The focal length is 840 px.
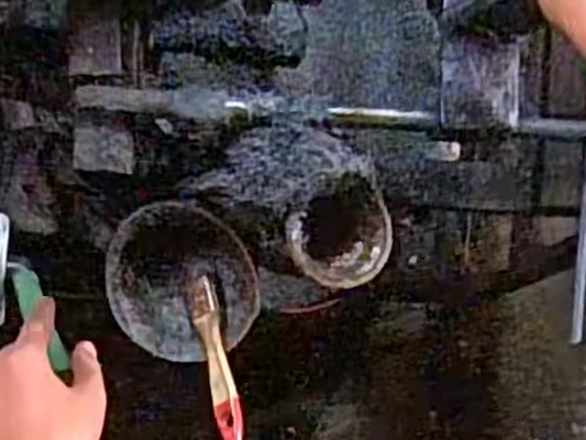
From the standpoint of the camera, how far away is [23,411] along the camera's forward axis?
0.475 meters

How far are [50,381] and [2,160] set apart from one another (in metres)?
0.222

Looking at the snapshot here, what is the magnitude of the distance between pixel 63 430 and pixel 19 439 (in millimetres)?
27

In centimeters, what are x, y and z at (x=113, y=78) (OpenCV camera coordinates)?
(-12.4, -9.7, 58.2)

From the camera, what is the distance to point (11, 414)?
475 millimetres

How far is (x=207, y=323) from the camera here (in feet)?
2.142

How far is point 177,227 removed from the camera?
0.654 metres

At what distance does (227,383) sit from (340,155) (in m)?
0.189

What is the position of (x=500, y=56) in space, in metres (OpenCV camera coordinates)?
(0.141, -0.111, 0.589)

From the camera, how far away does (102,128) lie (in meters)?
0.572

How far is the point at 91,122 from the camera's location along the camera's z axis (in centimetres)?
57.0

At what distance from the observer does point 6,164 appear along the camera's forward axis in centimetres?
64.9

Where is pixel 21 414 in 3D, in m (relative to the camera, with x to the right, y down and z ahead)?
(-0.158, 0.113, 0.473)

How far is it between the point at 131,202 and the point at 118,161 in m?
0.062

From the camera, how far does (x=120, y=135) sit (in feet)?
1.893

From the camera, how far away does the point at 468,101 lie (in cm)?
59.6
